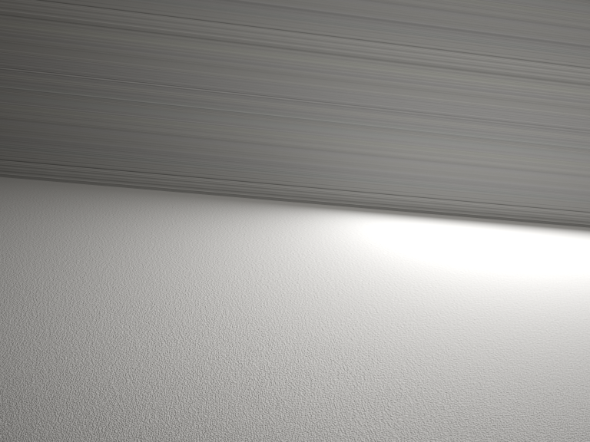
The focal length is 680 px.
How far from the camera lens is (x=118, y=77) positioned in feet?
11.8

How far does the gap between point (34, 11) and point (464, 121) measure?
8.06ft

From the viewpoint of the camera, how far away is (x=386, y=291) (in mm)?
2658

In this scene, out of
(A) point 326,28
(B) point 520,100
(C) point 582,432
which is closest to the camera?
(C) point 582,432

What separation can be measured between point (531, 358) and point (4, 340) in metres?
1.58

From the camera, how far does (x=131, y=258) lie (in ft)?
8.75

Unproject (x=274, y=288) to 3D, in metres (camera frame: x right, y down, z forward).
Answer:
(-0.07, 0.25, 2.54)

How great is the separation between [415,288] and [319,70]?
1535 millimetres

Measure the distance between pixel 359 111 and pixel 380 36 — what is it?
44 centimetres

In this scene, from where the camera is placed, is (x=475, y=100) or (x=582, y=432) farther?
(x=475, y=100)

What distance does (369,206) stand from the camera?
399 cm

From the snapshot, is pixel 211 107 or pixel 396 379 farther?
pixel 211 107

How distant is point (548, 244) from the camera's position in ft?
12.0

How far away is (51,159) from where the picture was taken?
369cm

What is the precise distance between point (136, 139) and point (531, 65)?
2308mm

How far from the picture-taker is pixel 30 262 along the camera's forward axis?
2.51 m

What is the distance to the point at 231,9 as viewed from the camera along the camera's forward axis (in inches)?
141

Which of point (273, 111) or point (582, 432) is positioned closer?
point (582, 432)

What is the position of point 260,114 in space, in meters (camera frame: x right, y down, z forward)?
(-0.19, -0.59, 3.76)

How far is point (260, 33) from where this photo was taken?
3640 mm

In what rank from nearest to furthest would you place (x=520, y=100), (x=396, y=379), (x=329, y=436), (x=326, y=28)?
(x=329, y=436) → (x=396, y=379) → (x=326, y=28) → (x=520, y=100)

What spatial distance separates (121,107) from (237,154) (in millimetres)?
685

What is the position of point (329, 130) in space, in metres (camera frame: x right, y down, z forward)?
(0.19, -0.52, 3.83)
